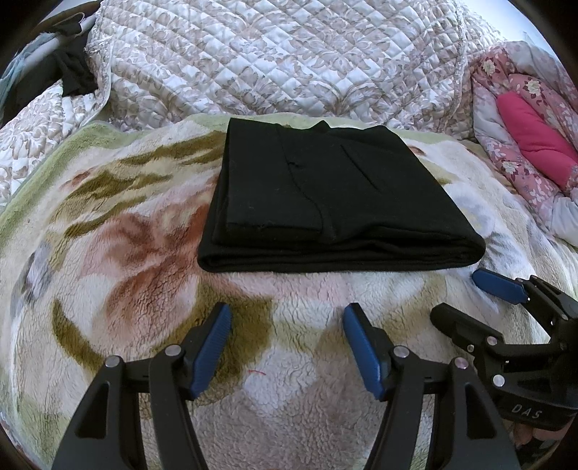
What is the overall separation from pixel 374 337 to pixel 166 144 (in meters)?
0.288

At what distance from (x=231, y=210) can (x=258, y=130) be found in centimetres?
12.9

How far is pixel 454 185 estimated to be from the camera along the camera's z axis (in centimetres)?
21.4

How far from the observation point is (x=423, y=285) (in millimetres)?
129

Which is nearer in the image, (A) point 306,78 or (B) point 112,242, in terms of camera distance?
(B) point 112,242

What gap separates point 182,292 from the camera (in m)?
0.129

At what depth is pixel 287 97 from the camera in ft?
1.091

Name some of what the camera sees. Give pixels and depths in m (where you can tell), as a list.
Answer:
- pink flowery quilt [524, 126]
- bed [253, 54]
- fluffy blanket [145, 235]: 0.167 m

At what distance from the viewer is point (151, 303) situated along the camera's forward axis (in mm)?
123

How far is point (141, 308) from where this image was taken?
0.119m

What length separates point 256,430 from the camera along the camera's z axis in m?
0.075

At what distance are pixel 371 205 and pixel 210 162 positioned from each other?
0.643 feet

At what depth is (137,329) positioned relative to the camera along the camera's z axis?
0.359 ft

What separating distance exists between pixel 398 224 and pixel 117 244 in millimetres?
212

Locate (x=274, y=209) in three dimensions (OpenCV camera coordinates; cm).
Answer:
(-0.6, -2.0, 11.6)

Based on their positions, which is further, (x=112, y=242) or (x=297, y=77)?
(x=297, y=77)

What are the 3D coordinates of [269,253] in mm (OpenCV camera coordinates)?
(-9, 3, 123)

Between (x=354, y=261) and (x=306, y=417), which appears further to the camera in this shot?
(x=354, y=261)
